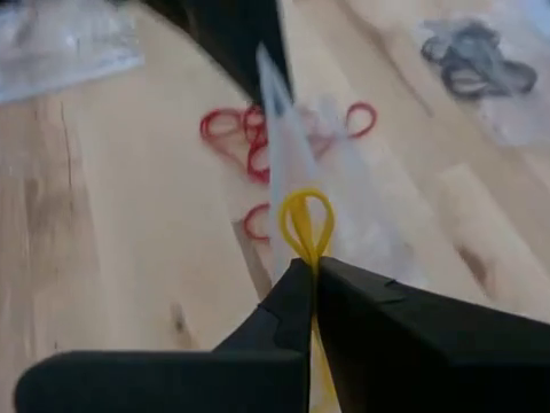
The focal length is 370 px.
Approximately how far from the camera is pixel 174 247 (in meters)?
0.247

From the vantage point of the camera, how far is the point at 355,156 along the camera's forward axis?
0.912 feet

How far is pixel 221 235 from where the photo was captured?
25.0 centimetres

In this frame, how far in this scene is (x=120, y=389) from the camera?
36mm

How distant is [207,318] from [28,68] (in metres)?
0.282

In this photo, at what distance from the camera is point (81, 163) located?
28.0 cm

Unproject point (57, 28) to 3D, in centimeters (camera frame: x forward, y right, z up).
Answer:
(35.4, -20.8, 17.1)

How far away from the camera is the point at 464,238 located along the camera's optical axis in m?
0.246

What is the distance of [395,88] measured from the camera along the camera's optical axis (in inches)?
12.16

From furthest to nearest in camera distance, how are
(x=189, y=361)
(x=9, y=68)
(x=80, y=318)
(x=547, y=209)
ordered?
(x=9, y=68) > (x=547, y=209) > (x=80, y=318) > (x=189, y=361)

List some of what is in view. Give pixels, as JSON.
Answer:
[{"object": "yellowish rubber band", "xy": [306, 220]}]

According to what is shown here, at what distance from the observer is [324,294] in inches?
3.57

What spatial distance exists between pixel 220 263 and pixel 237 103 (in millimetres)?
136

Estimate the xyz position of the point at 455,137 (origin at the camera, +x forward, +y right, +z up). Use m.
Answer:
(0.284, 0.139, 0.053)

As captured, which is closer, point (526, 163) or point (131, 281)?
point (131, 281)

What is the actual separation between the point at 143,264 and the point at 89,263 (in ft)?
0.118

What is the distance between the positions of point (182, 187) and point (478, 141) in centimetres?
22.5
